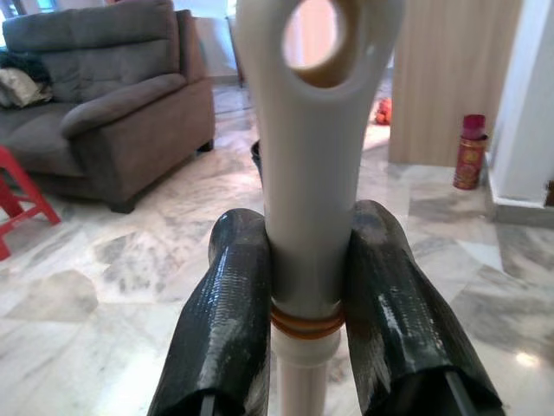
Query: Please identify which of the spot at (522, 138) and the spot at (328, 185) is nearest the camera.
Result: the spot at (328, 185)
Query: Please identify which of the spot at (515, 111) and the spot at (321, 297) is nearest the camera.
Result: the spot at (321, 297)
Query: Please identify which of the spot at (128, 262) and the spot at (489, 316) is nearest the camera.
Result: the spot at (489, 316)
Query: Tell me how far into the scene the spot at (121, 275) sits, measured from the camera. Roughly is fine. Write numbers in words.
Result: one thousand three hundred eighty-eight millimetres
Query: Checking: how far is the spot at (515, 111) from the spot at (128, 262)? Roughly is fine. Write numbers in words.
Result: one thousand five hundred sixty-eight millimetres
